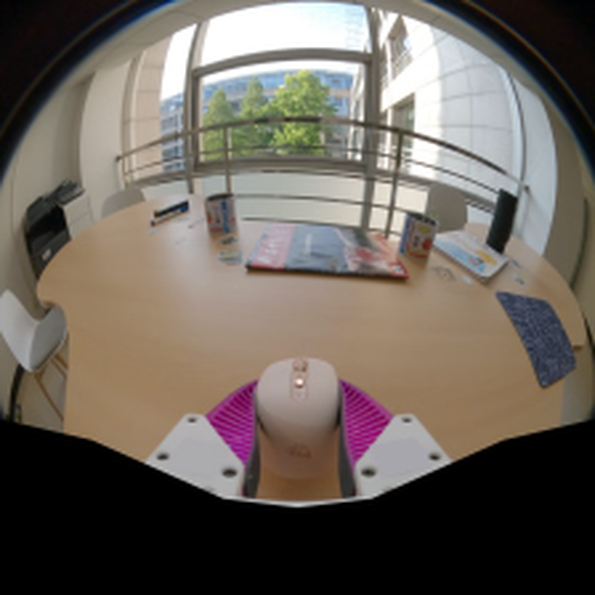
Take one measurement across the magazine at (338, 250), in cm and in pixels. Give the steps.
Real span ≈ 28.2 cm
Edge pixels: (257, 244), (398, 255)
Span in pixels = √((398 - 257)² + (255 - 244)²) = 141 px
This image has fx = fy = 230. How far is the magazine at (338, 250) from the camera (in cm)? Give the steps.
Distance from the camera = focal length · real span / span in pixels = 230 · 28.2 / 141 = 46.0 cm
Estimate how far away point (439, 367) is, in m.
0.231
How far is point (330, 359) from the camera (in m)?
0.247
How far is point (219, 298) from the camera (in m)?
0.326
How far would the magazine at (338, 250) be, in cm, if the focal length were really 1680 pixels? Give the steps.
Distance from the camera = focal length · real span / span in pixels = 1680 · 28.2 / 141 = 336.0 cm
